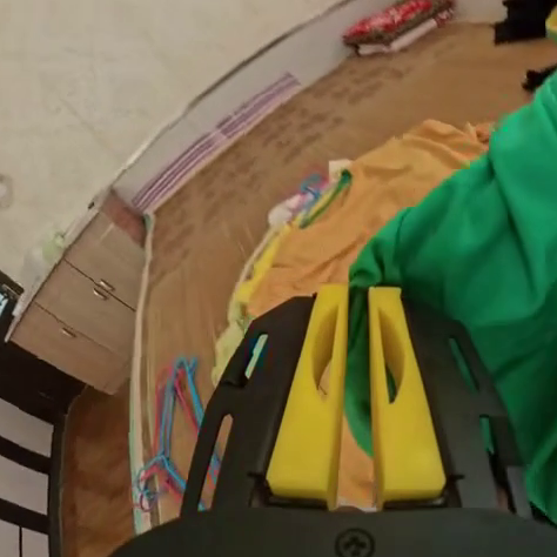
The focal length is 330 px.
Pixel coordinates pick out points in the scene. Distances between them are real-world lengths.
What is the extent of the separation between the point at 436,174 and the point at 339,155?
1.563 feet

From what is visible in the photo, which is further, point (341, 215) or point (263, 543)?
point (341, 215)

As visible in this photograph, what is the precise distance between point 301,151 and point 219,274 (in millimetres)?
567

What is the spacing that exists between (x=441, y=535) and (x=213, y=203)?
1462 millimetres

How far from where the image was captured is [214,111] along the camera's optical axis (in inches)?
73.36

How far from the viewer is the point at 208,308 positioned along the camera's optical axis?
35.28 inches

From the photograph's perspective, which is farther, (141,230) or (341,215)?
(141,230)

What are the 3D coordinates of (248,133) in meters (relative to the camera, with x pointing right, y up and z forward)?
(-0.204, 0.844, 1.863)

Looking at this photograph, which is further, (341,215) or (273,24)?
(273,24)

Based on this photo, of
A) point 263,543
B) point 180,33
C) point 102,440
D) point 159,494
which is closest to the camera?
point 263,543

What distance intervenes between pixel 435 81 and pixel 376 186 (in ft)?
2.210

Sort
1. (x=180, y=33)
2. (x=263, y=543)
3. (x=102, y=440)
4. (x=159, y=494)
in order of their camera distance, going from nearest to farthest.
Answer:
(x=263, y=543)
(x=159, y=494)
(x=180, y=33)
(x=102, y=440)

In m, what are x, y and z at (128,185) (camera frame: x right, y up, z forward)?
(-0.951, 0.568, 1.959)

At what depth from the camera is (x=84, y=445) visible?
2.167m

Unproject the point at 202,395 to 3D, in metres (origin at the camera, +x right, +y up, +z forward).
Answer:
(-0.172, -0.247, 0.692)

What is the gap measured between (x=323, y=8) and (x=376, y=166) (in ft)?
5.628

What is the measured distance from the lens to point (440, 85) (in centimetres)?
92.3

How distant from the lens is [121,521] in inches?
57.12

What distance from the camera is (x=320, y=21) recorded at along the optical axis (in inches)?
66.62

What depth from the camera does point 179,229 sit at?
1.518 meters

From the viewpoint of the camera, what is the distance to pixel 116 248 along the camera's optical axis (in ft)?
5.697

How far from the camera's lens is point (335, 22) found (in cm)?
170.2

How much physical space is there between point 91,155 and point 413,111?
1.817 metres
